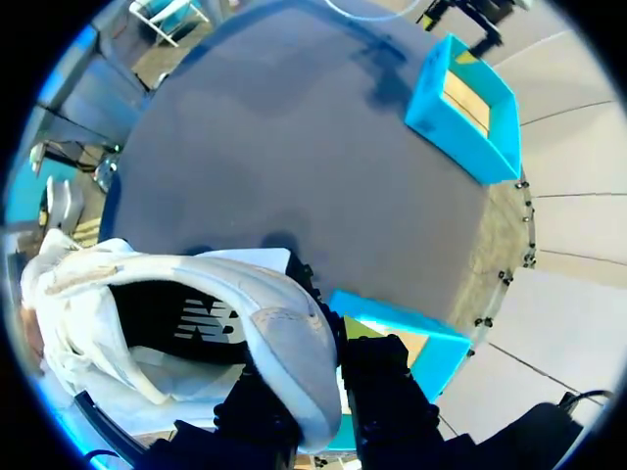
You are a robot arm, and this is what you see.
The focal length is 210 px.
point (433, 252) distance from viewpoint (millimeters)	444
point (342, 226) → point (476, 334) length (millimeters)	2081
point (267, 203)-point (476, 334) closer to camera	point (267, 203)
